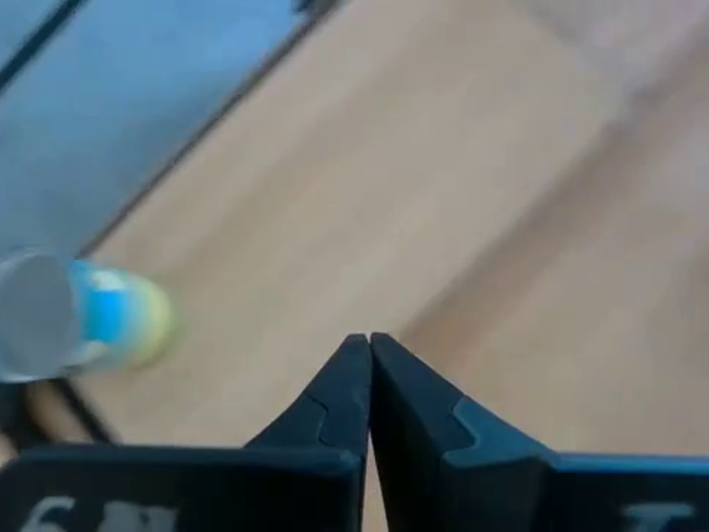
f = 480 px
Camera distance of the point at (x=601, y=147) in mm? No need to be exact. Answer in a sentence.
That's 350 millimeters.

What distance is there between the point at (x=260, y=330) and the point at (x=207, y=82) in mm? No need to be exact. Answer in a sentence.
It comes to 1251 millimeters.

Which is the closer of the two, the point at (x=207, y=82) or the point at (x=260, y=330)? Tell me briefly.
The point at (x=260, y=330), I think.

